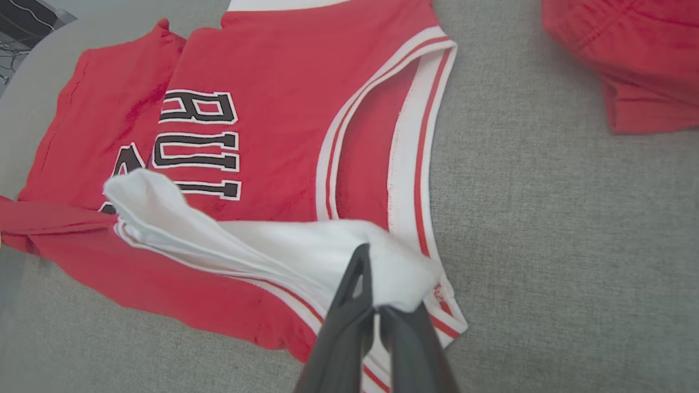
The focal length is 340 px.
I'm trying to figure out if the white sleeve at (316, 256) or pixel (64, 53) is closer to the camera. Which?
The white sleeve at (316, 256) is closer to the camera.

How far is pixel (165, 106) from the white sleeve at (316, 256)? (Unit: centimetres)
~19.0 cm

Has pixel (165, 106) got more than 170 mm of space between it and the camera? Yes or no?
yes

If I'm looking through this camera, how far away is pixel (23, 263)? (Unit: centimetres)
It's about 33.2 cm away.

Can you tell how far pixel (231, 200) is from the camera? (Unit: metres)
Maybe 0.215 m.

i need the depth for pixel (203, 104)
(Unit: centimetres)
Looks like 24.0 cm.

